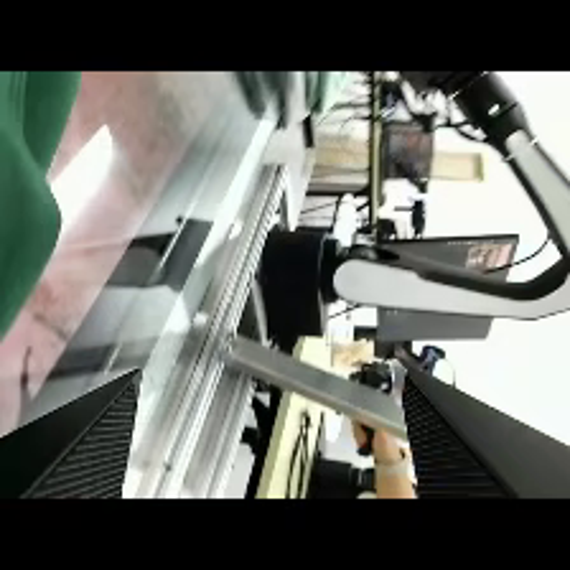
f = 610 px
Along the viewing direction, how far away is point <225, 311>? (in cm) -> About 64.0 centimeters from the camera.
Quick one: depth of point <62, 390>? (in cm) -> Its depth is about 37.8 centimeters.
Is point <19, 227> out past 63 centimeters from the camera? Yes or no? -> No.
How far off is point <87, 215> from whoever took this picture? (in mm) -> The depth is 379 millimeters.
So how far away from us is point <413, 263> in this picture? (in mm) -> Roughly 683 millimeters.
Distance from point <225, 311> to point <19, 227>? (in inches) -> About 14.2 inches apart.
